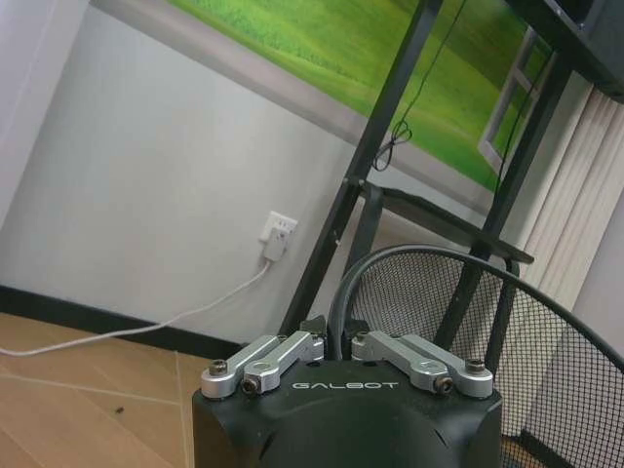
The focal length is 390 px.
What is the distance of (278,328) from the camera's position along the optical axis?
110.1cm

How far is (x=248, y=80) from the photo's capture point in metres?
0.936

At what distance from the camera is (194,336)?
100.5 centimetres

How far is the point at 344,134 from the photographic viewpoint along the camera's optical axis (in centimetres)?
105.7

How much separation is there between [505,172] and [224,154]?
88.5cm

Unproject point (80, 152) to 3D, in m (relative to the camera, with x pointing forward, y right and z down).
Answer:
(0.837, -0.510, -0.191)

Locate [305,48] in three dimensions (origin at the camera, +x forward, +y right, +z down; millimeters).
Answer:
(971, -18, -486)

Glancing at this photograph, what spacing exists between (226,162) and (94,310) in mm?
472

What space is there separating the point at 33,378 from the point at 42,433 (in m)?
0.143

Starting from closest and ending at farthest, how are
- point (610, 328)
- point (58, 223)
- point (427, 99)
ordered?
point (58, 223) < point (427, 99) < point (610, 328)

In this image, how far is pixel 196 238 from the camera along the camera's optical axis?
0.967 m

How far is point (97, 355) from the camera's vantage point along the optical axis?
832 millimetres

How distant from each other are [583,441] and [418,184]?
38.54 inches

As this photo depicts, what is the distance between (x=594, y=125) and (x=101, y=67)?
140.1 cm

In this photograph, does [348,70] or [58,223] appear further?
[348,70]

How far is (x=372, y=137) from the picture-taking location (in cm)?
93.9

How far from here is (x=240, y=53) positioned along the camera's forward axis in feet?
3.008

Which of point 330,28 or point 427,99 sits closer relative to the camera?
point 330,28

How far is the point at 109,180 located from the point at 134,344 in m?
0.398

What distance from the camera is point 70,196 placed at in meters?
0.846

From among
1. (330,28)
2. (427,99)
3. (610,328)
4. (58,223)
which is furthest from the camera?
(610,328)

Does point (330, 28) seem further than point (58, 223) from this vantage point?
Yes

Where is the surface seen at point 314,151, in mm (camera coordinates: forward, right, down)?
(1036, 4, -237)
